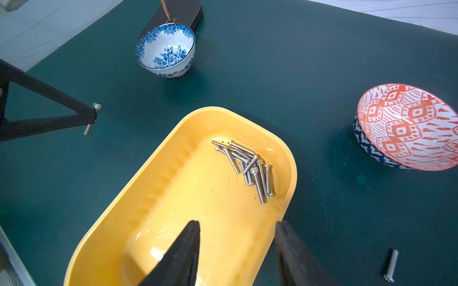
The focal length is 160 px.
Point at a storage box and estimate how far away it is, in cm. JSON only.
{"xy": [178, 193], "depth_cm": 24.6}
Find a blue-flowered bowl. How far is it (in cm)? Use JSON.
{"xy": [166, 49], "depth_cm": 35.0}
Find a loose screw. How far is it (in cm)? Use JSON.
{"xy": [391, 265], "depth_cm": 18.9}
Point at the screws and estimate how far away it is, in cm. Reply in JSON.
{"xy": [247, 165], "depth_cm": 24.7}
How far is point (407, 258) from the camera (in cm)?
19.2
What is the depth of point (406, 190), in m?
0.224
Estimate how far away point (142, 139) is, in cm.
29.4
